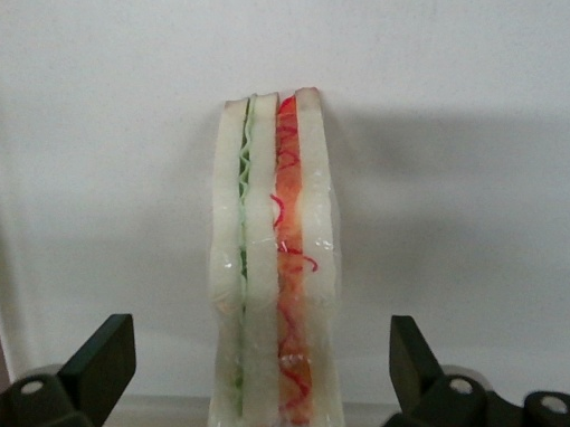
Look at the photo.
Would you say the sandwich located at column 274, row 266 is less than 1 centimeter from the gripper's fingertips? -> no
how far ahead of the gripper tips is the cream tray located at column 474, row 76 along its axis
No need to be exact. Use a full sentence. -> In the gripper's forward direction, the gap from the tips to the cream tray located at column 474, row 76 measures 6 centimeters.
How much do the fingers need to go left or right to get in line with the cream tray located at column 474, row 76? No need to be exact. Use a full sentence. -> To line the gripper up with the cream tray located at column 474, row 76, it needs to move 10 centimeters to the right.
In the wrist-mounted camera's picture, how far above or below the tool's aim does the cream tray located at column 474, row 76 appear? No need to be exact. Use a full sentence. -> Seen from the wrist camera, the cream tray located at column 474, row 76 sits off the gripper axis vertically, at 9 centimeters up.
